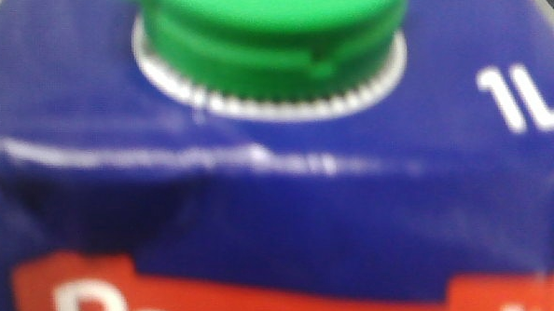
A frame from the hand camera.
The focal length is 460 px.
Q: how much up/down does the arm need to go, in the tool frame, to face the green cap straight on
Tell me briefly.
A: 65 millimetres up.
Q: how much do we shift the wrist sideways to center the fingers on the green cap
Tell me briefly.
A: 1 millimetre to the right, roughly.
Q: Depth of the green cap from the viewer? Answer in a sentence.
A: It's 54 millimetres away.
